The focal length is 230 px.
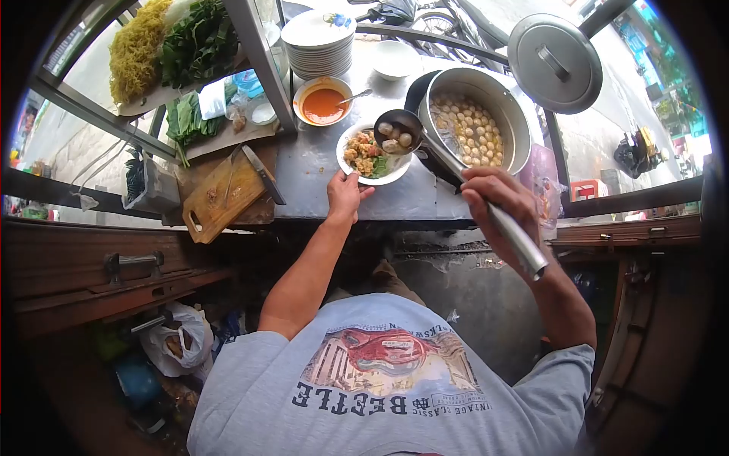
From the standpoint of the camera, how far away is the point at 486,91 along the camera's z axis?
61.3cm

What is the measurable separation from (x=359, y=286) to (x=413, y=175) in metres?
0.779

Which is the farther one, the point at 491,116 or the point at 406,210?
the point at 491,116

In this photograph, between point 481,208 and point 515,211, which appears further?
point 481,208

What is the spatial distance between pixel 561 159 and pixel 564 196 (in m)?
0.202

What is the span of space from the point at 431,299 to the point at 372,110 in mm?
1309

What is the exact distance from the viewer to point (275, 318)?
35.4cm

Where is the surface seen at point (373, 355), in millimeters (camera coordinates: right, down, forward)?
(16, 194, 301)

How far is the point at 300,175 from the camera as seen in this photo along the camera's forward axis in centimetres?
57.2

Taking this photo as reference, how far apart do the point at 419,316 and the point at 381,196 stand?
11.95 inches

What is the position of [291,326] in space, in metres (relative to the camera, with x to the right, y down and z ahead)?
(-0.119, 0.176, 0.355)

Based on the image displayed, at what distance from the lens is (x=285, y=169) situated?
22.39 inches

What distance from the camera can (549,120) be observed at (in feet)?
1.819

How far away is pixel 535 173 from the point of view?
0.518 metres

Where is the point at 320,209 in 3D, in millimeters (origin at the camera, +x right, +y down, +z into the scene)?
(-104, -32, 573)

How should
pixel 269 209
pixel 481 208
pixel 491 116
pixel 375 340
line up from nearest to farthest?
pixel 481 208 → pixel 375 340 → pixel 269 209 → pixel 491 116

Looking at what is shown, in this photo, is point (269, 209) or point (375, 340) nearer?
point (375, 340)

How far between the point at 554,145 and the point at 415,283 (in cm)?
118.9

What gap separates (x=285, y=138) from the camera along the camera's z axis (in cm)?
57.7

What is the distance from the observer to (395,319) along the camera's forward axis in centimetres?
43.6

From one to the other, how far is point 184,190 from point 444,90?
88.3cm

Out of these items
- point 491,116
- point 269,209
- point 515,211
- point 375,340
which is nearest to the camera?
point 515,211

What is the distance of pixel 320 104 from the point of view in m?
0.545
